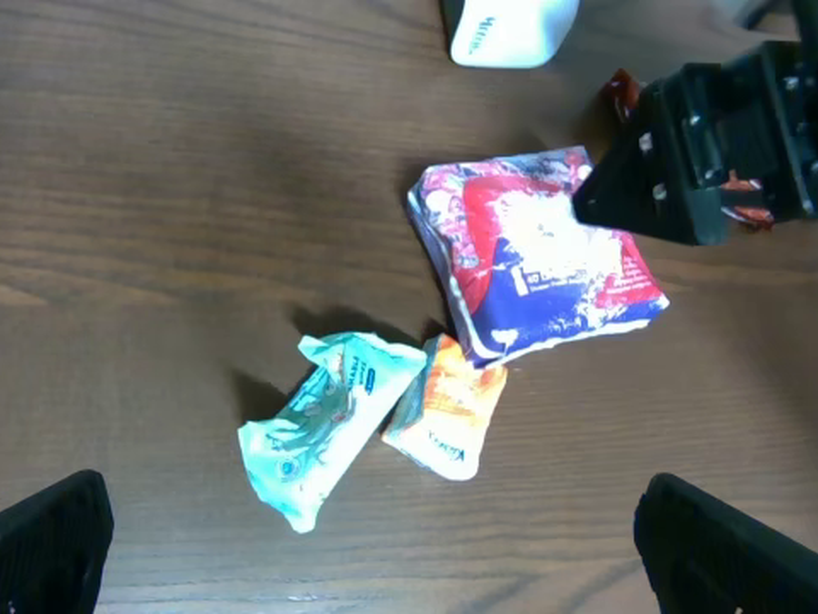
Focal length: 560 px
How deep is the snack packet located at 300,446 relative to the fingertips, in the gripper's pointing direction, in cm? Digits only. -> 16.2
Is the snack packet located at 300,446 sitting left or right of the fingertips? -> left
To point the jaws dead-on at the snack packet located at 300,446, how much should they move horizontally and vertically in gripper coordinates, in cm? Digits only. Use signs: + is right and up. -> [-3.7, -12.4]
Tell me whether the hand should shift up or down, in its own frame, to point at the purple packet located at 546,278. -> down
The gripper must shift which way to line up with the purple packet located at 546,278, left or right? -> right
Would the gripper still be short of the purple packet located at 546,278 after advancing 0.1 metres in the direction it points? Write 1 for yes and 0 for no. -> 1
